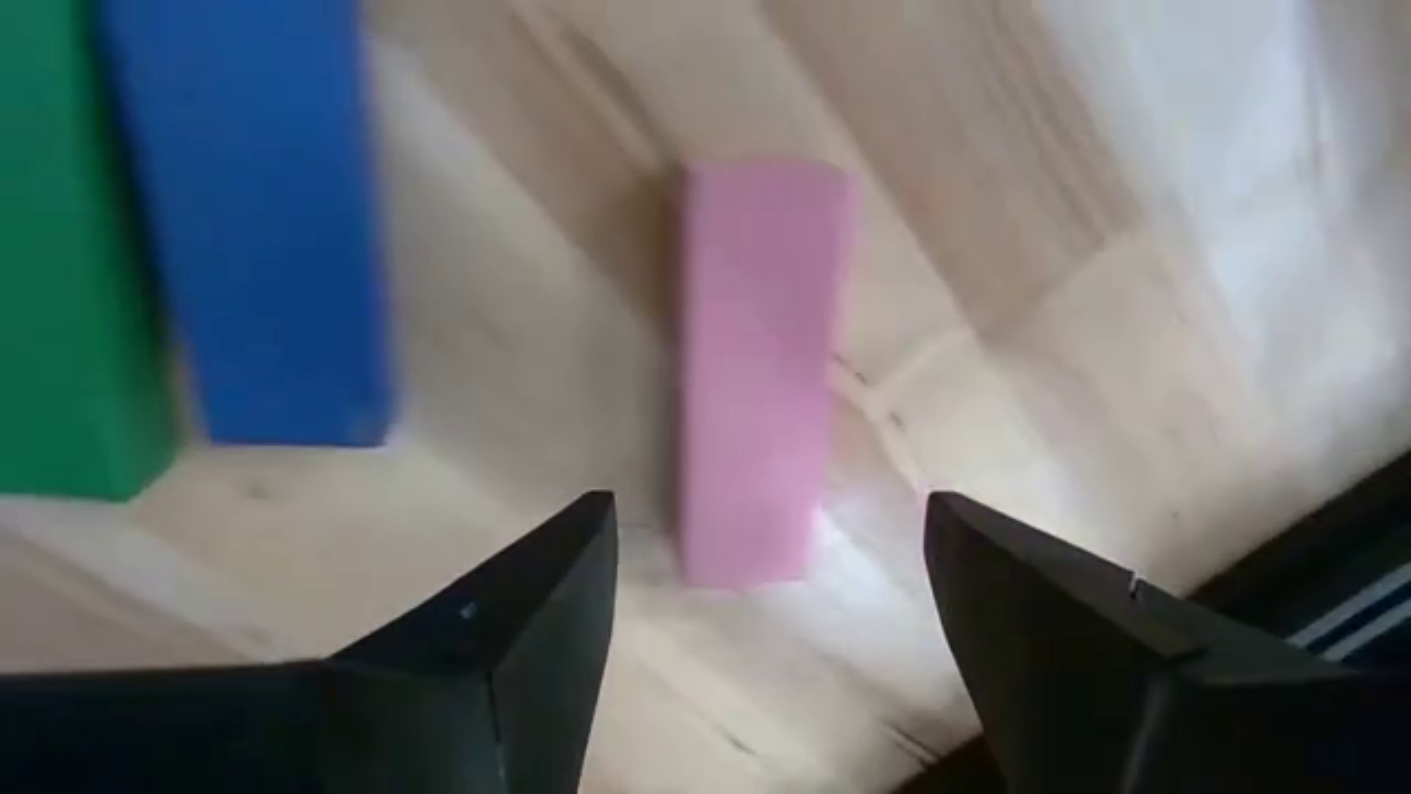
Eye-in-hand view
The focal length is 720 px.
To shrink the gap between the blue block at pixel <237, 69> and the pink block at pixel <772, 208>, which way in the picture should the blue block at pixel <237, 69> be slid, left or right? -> Right.
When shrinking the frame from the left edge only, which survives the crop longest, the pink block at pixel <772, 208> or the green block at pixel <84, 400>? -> The pink block.
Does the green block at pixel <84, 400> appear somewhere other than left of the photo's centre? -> No.
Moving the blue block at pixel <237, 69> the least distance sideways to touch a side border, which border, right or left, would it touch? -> Left.
